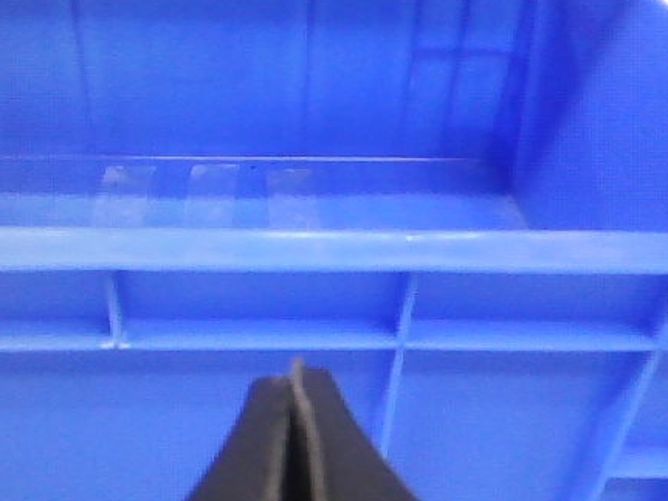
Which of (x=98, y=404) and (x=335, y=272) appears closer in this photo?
(x=335, y=272)

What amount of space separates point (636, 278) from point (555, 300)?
18 millimetres

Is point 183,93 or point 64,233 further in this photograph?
point 183,93

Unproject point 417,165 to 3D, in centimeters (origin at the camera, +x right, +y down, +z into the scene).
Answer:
(5.3, -5.4, 48.4)

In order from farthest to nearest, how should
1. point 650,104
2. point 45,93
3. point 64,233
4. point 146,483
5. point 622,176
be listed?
point 45,93, point 622,176, point 650,104, point 146,483, point 64,233

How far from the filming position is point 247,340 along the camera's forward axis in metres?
0.176

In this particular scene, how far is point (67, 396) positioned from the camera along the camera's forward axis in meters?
0.188

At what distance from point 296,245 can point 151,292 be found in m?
0.034

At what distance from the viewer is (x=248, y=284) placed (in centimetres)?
16.9

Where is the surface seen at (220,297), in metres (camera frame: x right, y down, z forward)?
(-0.026, 0.011, 0.171)

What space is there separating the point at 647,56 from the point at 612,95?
2.9 centimetres

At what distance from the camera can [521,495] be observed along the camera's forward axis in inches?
8.97

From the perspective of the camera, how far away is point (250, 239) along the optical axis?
0.166 meters

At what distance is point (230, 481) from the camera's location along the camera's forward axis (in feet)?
0.275

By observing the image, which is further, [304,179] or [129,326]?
[304,179]

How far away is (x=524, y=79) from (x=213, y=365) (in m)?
0.319

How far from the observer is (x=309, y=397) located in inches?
4.07

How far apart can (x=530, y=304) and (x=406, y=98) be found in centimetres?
30.1

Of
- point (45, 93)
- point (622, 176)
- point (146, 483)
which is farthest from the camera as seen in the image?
point (45, 93)

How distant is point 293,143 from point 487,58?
127 mm

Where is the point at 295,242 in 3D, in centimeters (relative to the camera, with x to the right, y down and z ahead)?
(-0.9, -0.2, 16.6)

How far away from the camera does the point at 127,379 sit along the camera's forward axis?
186mm

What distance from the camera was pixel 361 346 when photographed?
0.180 m
